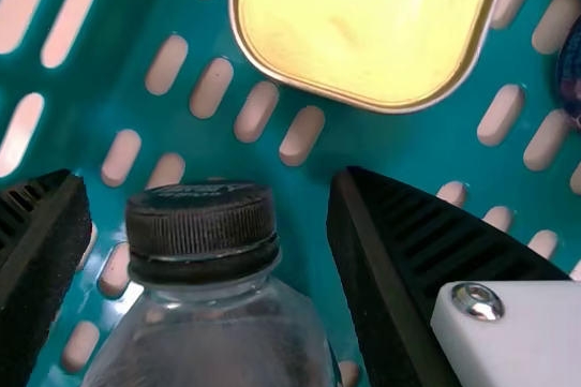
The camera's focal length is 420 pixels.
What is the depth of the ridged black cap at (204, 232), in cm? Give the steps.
Real span ≈ 3.6 cm
Opposite edges: (127, 241), (274, 224)
Span in pixels = √((274 − 127)² + (241 − 224)²) = 148 px
Depth = focal length × real span ÷ span in pixels = 420 × 3.6 ÷ 148 = 10.2 cm
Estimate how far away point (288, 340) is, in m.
0.10
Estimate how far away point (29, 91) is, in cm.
10.9
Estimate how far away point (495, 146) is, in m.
0.14
